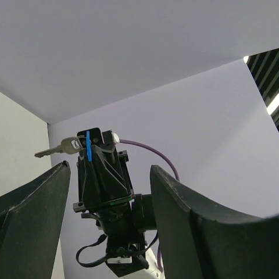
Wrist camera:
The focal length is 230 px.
how far is the tag located at (89,146) in front of gripper along the direction its pointing
Reply in plain English.
The tag located at (89,146): 5.9 centimetres.
For the tag located at (89,146), what's the left/right correction for the gripper? Reply in plain English.
Probably 2.3 centimetres left.
